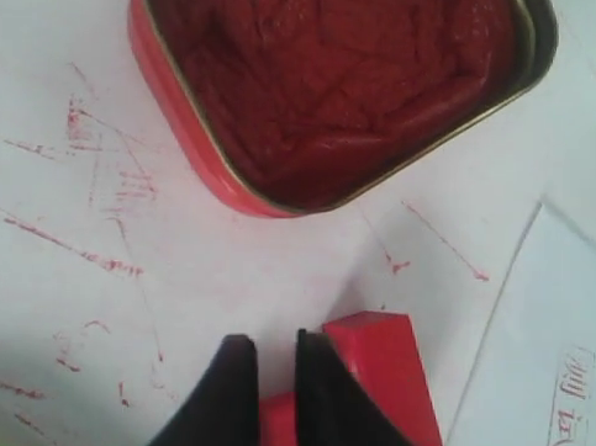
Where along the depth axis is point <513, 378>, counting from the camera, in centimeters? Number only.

21.0

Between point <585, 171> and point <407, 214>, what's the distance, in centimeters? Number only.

8.6

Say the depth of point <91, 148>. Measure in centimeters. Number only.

15.2

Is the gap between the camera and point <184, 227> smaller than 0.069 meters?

no

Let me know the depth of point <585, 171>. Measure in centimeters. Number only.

23.9

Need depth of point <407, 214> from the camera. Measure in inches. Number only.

7.8

